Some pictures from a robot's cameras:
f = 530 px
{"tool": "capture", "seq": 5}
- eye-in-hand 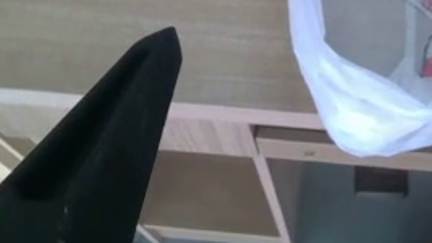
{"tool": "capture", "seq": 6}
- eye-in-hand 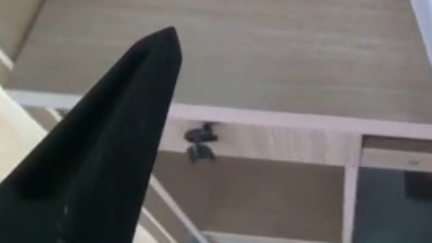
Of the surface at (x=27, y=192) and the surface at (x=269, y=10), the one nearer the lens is the surface at (x=27, y=192).
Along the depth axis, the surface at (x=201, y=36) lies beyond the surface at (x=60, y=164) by 38.9 cm.
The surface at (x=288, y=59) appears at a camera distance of 46.2 cm.
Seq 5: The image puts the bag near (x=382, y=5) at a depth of 47.0 cm.
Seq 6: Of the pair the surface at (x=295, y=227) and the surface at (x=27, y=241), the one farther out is the surface at (x=295, y=227).
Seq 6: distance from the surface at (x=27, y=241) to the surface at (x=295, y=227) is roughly 90.4 cm
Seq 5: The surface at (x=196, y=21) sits 49.6 cm from the camera.
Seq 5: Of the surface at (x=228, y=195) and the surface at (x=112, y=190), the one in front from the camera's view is the surface at (x=112, y=190).
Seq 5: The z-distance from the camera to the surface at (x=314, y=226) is 106.3 cm.
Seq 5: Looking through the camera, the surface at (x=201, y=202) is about 100.5 cm away.
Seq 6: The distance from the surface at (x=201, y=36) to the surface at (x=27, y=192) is 40.4 cm.
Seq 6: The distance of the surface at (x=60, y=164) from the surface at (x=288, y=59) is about 37.8 cm.
